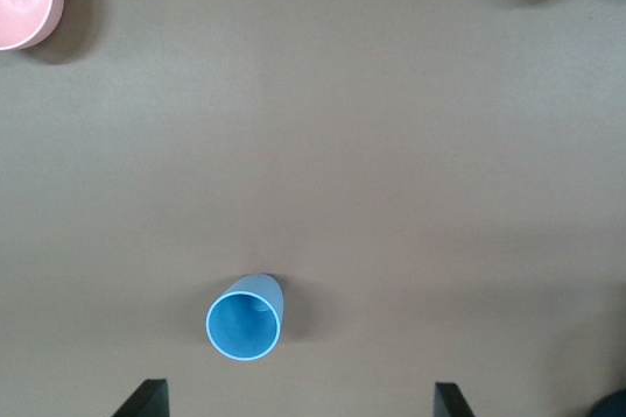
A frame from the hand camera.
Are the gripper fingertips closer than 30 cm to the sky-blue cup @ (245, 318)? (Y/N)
N
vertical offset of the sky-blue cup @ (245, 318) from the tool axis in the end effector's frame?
9.2 cm down
